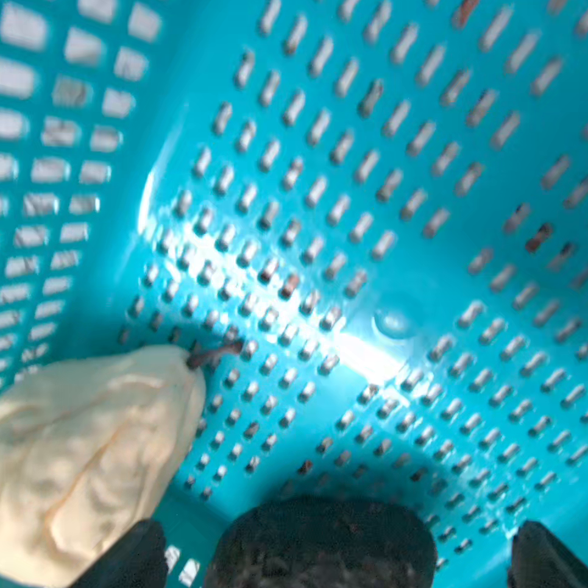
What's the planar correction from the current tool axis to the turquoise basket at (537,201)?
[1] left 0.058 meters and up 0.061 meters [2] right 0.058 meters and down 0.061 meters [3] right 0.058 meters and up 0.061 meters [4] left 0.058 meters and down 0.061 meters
[3]

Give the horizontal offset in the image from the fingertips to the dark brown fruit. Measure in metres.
Left 0.007 meters

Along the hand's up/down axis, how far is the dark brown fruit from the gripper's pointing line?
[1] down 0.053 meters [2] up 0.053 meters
[1]

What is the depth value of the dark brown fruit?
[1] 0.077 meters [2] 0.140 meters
[2]

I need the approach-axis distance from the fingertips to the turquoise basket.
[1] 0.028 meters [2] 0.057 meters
[2]

